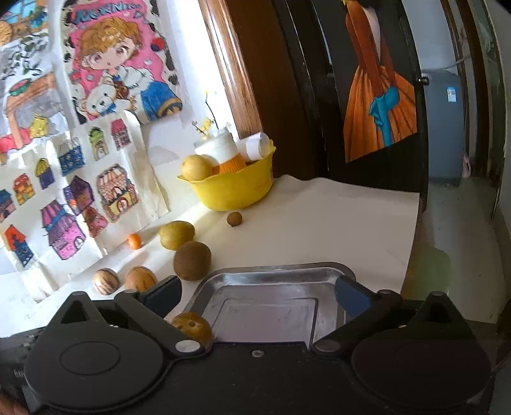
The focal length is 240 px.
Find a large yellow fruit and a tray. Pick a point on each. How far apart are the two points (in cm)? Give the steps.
Large yellow fruit: pixel (195, 167), depth ≈ 41.1 cm
Tray: pixel (286, 303), depth ≈ 25.6 cm
Offset in the image plane ≈ 23.7 cm
Depth offset = 41.1 - 25.6 = 15.5 cm
Straight-line distance = √(offset in the image plane² + depth offset²) = √(23.7² + 15.5²) = 28.3 cm
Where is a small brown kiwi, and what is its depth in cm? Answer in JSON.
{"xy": [235, 218], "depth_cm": 43.8}
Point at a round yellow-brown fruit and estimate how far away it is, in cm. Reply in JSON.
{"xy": [178, 232], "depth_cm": 40.1}
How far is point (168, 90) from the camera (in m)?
0.464
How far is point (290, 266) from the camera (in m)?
0.289
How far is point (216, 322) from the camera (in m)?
0.260
